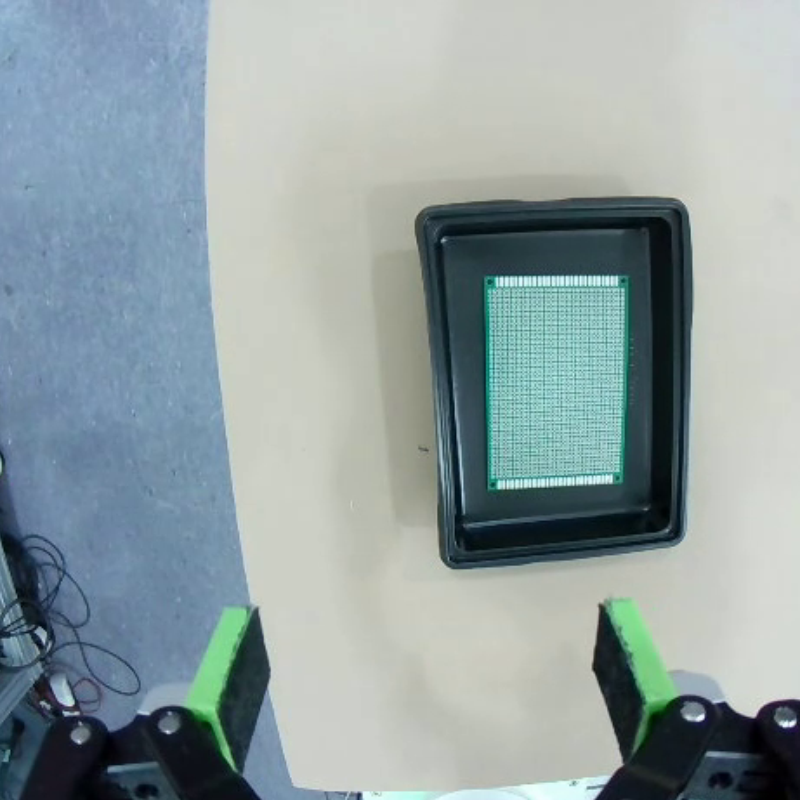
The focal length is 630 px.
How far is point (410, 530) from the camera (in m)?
0.36
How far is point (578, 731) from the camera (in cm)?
40.6
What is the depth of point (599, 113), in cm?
30.2
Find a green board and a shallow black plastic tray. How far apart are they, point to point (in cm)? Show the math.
Green board: pixel (556, 351), depth ≈ 33.3 cm
Shallow black plastic tray: pixel (629, 235), depth ≈ 31.5 cm
Gap across the image ≈ 7.3 cm
Depth gap = 33.3 - 31.5 = 1.8 cm
Distance = √(gap across the image² + depth gap²) = √(7.3² + 1.8²) = 7.5 cm
